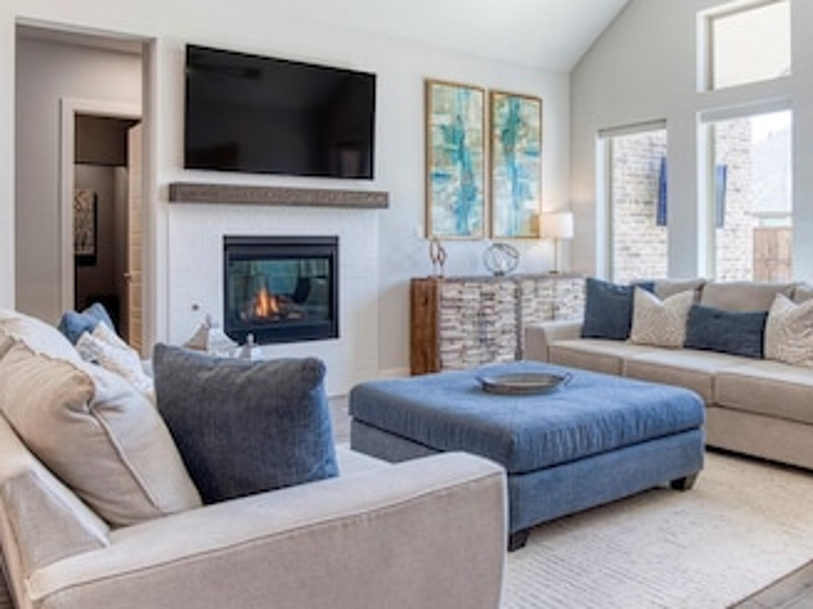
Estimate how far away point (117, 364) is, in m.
2.537
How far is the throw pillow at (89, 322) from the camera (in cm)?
287.9
